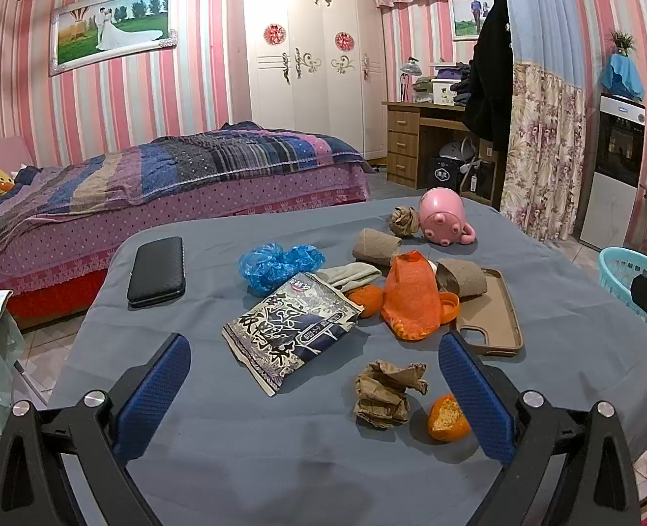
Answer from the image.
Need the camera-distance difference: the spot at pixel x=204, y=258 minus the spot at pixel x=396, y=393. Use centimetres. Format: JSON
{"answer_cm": 21.0}
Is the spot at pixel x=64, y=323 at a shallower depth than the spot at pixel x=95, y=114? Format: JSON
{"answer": true}
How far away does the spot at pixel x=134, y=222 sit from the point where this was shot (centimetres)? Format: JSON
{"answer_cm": 97.8}
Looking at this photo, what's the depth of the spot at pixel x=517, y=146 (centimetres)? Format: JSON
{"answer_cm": 102.8}
